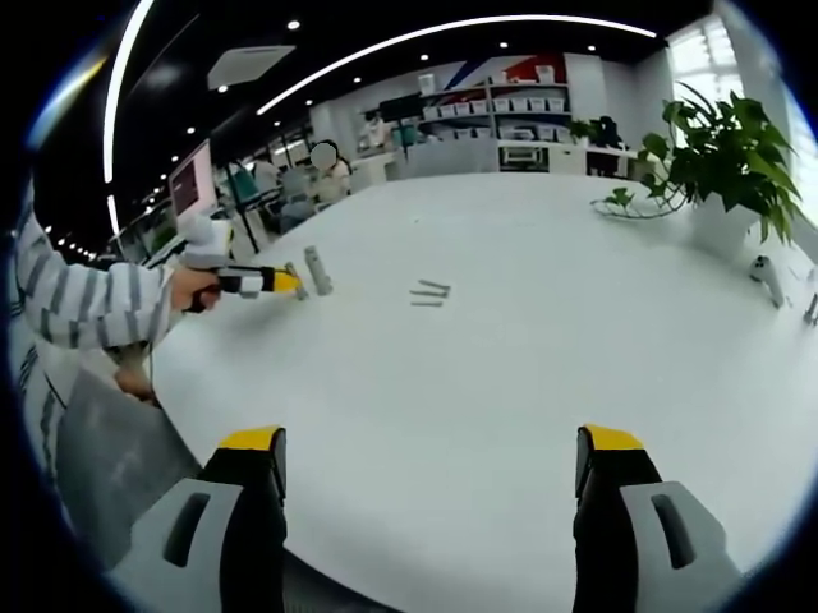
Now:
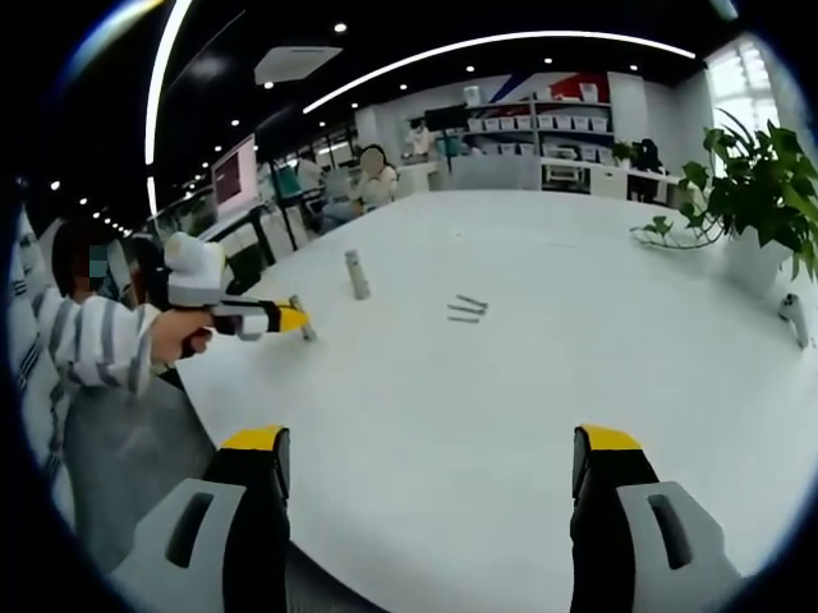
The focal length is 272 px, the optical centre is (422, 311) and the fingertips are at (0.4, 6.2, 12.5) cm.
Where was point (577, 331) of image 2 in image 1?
[543, 306]
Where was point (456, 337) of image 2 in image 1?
[421, 324]
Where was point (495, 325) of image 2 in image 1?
[459, 308]
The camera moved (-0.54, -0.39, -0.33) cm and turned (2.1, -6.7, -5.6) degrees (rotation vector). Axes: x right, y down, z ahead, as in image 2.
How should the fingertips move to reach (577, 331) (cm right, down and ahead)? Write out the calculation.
Same point in image 1: (543, 306)
Lens distortion: too large to triangulate
Depth by eye ≈ 27.0 cm
Right of the camera ≈ 17.3 cm
Down from the camera ≈ 2.2 cm
From the fingertips = (right, down, depth) - fingertips = (17.3, 2.2, 27.0) - (0.4, 6.2, 12.5) = (16.9, -4.0, 14.5) cm
Is that point where the fingertips would close? no
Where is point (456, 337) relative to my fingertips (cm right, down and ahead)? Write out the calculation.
Same point in image 1: (421, 324)
Lens distortion: small
Without the rotation = (421, 324) rotated by (-2.1, 6.7, 5.6) degrees = (451, 336)
Disparity in x = 451 - 456 = -5 px, too small to triangulate
Depth by eye ≈ 30.2 cm
Right of the camera = (x - centre x) × depth / focal length = (456 - 422) × 30.2 / 272 = 3.8 cm
Down from the camera = (y - centre y) × depth / focal length = (337 - 311) × 30.2 / 272 = 2.9 cm
From the fingertips = (right, down, depth) - fingertips = (3.8, 2.9, 30.2) - (0.4, 6.2, 12.5) = (3.4, -3.3, 17.7) cm
Is that point where the fingertips would close? no
